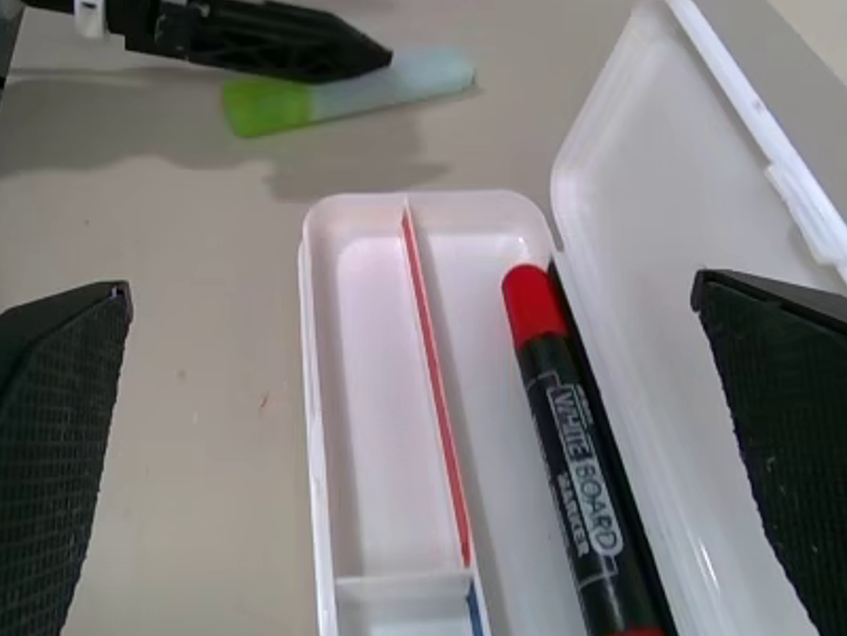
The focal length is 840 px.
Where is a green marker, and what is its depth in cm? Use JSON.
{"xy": [356, 92], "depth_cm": 36.8}
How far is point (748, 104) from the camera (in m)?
0.20
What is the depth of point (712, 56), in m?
0.21
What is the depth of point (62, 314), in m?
0.08
